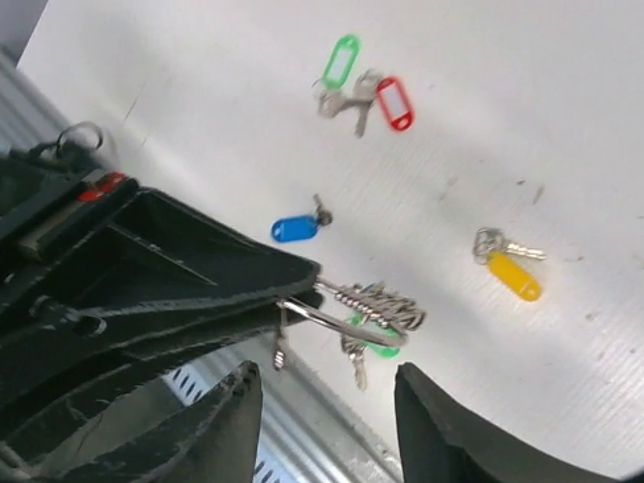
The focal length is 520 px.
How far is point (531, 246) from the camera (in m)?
0.389
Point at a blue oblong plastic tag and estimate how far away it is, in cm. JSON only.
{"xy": [292, 228], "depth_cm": 47.0}
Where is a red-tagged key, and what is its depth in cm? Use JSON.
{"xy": [393, 102], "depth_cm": 43.3}
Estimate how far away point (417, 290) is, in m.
0.425
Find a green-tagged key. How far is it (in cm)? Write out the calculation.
Location: (347, 46)
Edges: (329, 87), (353, 34)
Size in the image = sqrt((353 - 329)**2 + (87 - 34)**2) = 58 px
Real size ~ 5.0 cm
Distance = focal length * real size / size in the image = 520 * 5.0 / 58 = 44.8 cm
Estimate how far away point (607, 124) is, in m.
0.367
